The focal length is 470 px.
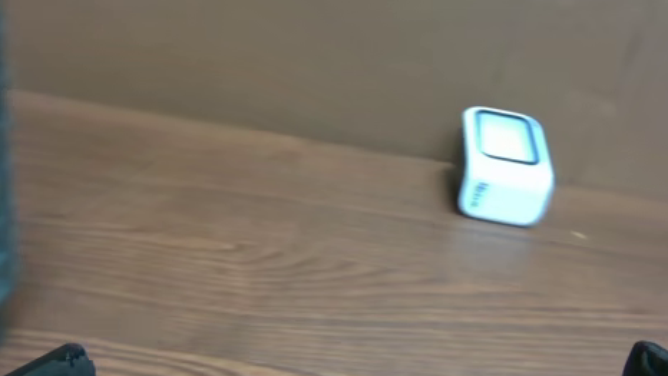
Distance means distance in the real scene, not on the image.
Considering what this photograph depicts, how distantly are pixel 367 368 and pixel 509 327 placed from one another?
0.422 feet

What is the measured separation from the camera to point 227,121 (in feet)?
2.106

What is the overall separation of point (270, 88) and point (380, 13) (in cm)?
16.9

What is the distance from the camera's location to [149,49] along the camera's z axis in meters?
0.614

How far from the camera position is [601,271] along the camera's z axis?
0.451m

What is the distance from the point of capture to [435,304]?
0.371 m

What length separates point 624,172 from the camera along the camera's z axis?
2.047 feet

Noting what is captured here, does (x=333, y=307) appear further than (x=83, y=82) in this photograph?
No

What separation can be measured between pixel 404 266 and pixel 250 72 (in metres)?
0.344

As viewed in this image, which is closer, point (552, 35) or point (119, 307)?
point (119, 307)

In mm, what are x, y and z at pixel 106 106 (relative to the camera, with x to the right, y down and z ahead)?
(-300, -107, 624)

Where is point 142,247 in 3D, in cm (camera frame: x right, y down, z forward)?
(-15.6, 4.9, 38.1)

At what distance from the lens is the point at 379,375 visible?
0.302m

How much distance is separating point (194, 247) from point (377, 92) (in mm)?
326

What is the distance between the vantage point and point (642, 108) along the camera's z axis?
1.913 feet

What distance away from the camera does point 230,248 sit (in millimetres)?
396

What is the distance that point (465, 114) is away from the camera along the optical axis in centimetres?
54.7

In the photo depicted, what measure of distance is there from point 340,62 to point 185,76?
207mm

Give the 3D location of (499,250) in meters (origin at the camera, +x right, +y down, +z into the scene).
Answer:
(0.165, 0.062, 0.457)

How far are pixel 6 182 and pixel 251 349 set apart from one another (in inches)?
6.70

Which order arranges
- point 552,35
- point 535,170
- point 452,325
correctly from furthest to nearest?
point 552,35
point 535,170
point 452,325

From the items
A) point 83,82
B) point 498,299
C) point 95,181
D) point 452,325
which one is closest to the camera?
point 452,325

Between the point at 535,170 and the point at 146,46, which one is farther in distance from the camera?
the point at 146,46
